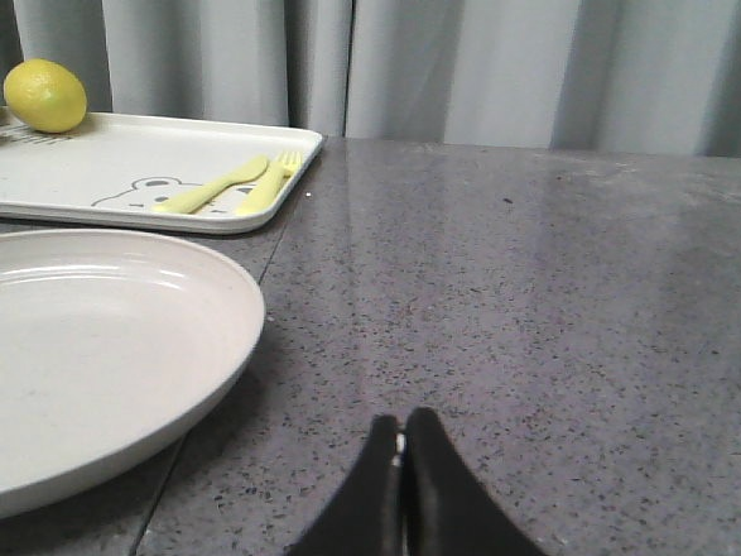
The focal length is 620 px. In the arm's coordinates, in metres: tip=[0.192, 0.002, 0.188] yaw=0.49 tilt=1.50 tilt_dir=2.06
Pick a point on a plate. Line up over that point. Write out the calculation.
Plate: pixel (102, 341)
Where the gripper would land: below the image
Gap right in the image ~ -0.140 m
Gap up in the image ~ 0.158 m
Image right, in the arm's axes = (cos(yaw), sin(yaw)) = (cos(0.49), sin(0.49)) = (0.882, 0.471)
Image up, in the arm's axes = (-sin(yaw), cos(yaw)) = (-0.471, 0.882)
Move = gap right * image right + gap up * image up = -0.140 * (0.882, 0.471) + 0.158 * (-0.471, 0.882) = (-0.198, 0.073) m
Target = tip + move = (0.192, 0.002) + (-0.198, 0.073) = (-0.006, 0.075) m
Distance to move = sqrt((-0.198)**2 + 0.073**2) = 0.211 m
Already lined up (within 0.02 m)? 0.211 >= 0.02, so no
